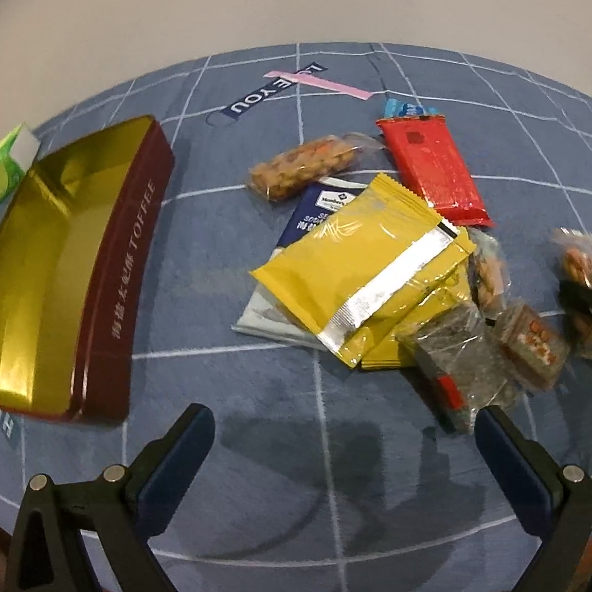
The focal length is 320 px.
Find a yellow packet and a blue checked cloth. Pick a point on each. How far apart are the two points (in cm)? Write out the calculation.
Yellow packet: pixel (359, 273), depth ≈ 15.2 cm
Blue checked cloth: pixel (330, 500), depth ≈ 14.3 cm
Difference across the image ≈ 11.8 cm
Depth difference = 15.2 − 14.3 = 0.9 cm
Distance = √(difference across the image² + depth difference²) = √(11.8² + 0.9²) = 11.8 cm
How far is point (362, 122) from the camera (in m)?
0.25
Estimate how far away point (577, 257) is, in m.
0.18
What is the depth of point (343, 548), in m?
0.13
